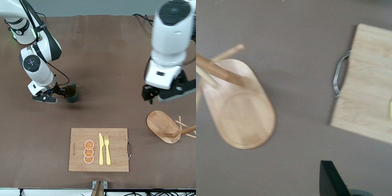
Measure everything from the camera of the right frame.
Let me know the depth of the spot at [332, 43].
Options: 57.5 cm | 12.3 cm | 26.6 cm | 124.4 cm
57.5 cm
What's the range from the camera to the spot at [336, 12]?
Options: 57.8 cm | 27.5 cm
57.8 cm
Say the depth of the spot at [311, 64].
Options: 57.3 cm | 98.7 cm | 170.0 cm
57.3 cm
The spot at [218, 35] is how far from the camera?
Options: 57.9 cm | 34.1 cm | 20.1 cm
57.9 cm
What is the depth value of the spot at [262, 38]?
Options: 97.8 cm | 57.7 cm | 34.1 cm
57.7 cm
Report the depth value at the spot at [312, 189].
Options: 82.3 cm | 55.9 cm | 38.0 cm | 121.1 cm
55.9 cm
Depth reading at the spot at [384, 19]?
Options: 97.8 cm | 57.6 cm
57.6 cm
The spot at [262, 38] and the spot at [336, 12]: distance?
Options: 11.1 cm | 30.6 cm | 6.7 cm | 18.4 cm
18.4 cm
